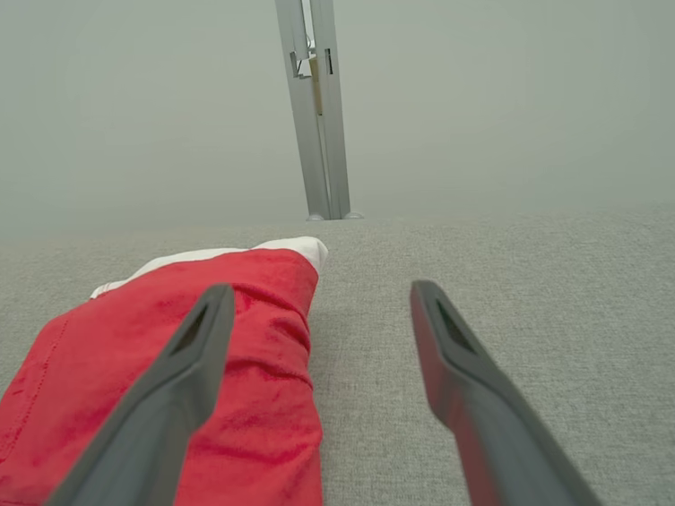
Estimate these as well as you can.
depth of pixel column 646, row 320: 27.9 cm.
camera-to-pixel column 619, row 460 distance: 20.2 cm.
pixel column 653, row 409 depth estimate: 22.3 cm.
distance from camera to pixel column 150, row 161: 76.7 cm.
farther object (pixel column 625, row 185 | pixel column 395, row 485): Pixel column 625, row 185.
distance camera to pixel column 542, row 337: 27.1 cm.
